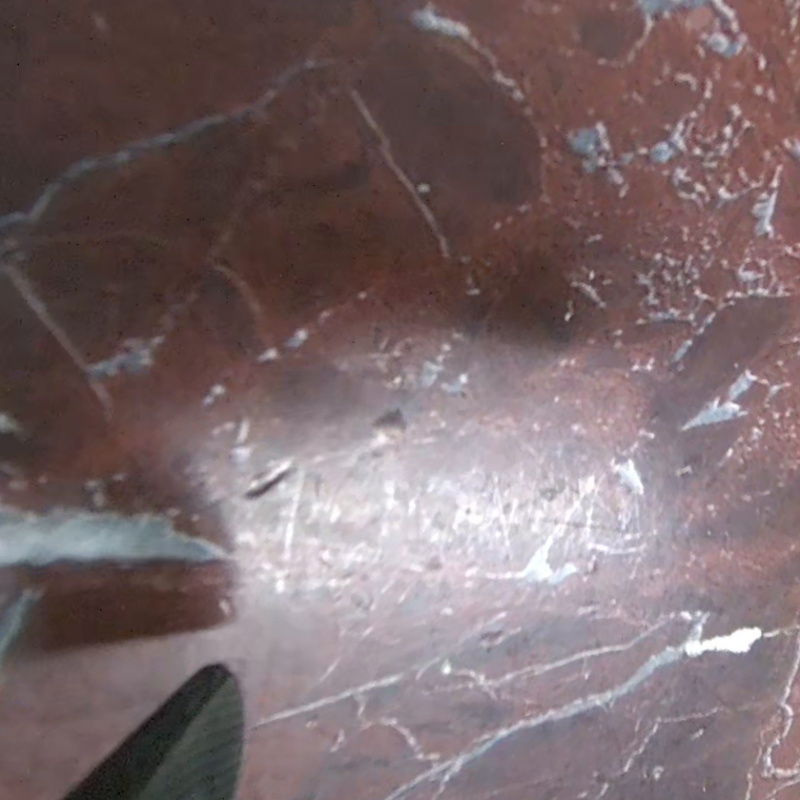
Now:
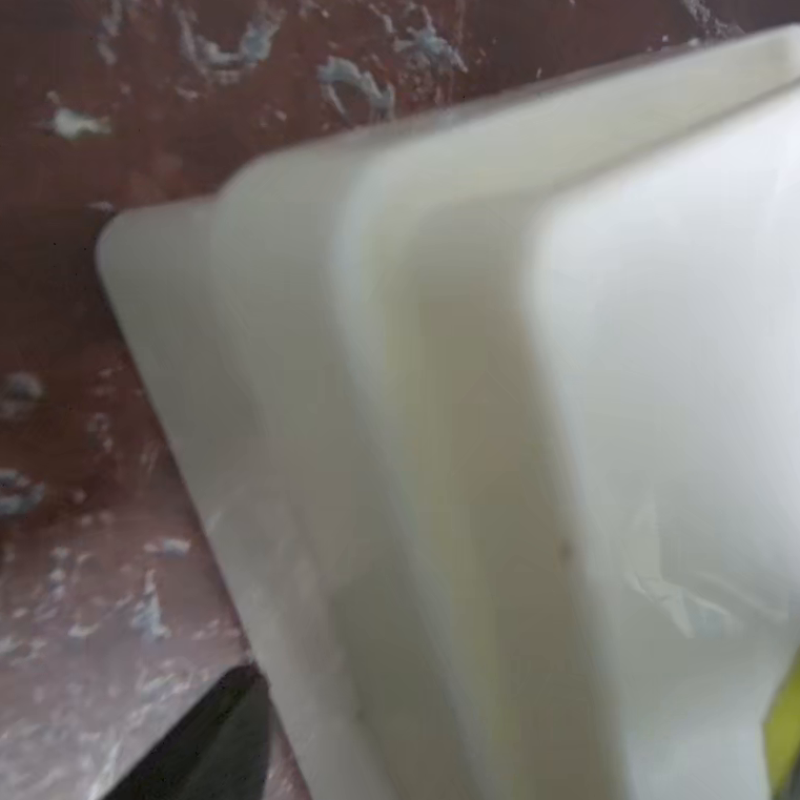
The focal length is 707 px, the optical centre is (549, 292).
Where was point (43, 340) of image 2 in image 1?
out of view
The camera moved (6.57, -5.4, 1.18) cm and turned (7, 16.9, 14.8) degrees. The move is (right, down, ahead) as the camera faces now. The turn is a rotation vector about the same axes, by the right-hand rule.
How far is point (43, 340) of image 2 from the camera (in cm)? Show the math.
Match in image 1: out of view, so can't triangulate
Estimated depth: about 10.7 cm
